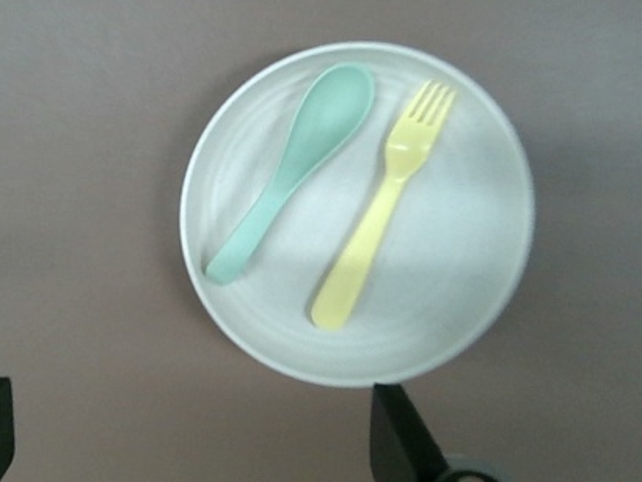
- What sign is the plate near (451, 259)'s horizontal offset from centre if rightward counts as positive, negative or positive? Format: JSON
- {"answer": "positive"}
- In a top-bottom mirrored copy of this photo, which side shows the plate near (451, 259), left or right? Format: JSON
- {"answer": "right"}
